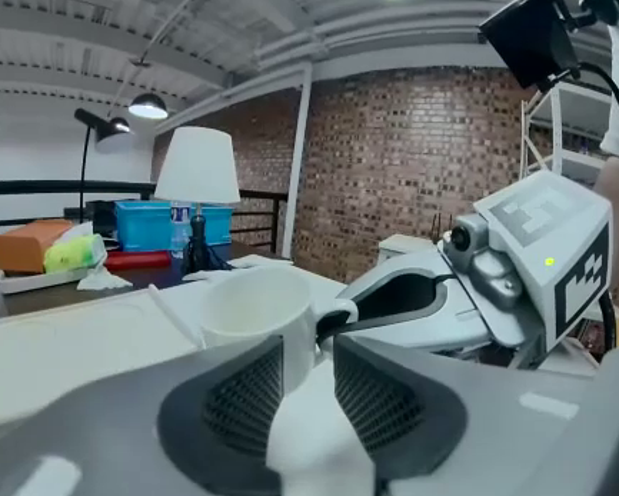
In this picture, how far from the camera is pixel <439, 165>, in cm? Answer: 162.1 cm
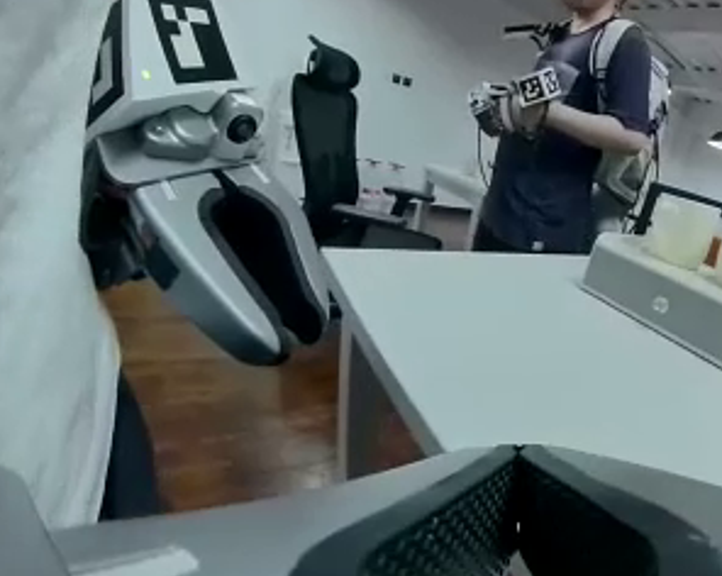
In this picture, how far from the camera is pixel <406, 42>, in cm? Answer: 332.2 cm
